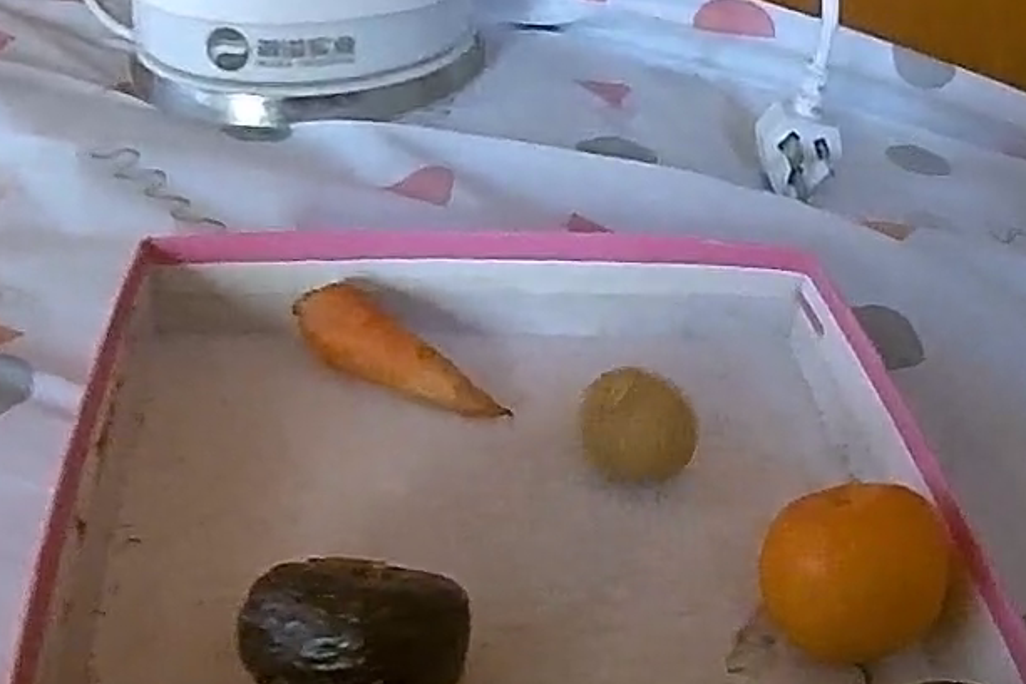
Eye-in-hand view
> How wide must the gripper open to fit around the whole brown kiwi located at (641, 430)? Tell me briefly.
The whole brown kiwi located at (641, 430): about 3 cm.
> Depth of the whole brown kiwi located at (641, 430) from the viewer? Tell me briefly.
Estimated at 24 cm.
